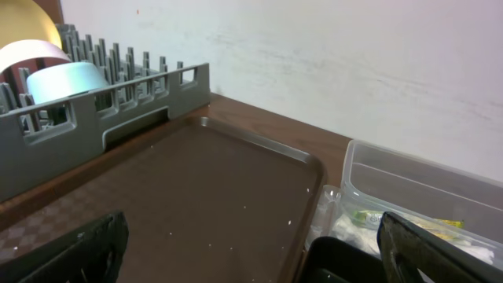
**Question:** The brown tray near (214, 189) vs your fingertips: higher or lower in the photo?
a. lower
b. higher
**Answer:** b. higher

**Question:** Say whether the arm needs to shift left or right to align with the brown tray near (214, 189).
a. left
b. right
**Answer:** a. left

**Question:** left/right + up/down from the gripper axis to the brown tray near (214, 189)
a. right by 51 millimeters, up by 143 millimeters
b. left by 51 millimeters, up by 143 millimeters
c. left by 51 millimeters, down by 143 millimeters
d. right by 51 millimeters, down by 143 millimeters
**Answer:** c. left by 51 millimeters, down by 143 millimeters

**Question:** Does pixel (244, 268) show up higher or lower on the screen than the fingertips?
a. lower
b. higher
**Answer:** a. lower

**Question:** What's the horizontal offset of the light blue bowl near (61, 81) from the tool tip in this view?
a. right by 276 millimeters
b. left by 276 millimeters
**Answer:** b. left by 276 millimeters

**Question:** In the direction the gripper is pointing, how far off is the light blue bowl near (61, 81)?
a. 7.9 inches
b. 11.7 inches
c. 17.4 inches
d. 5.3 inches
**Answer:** b. 11.7 inches

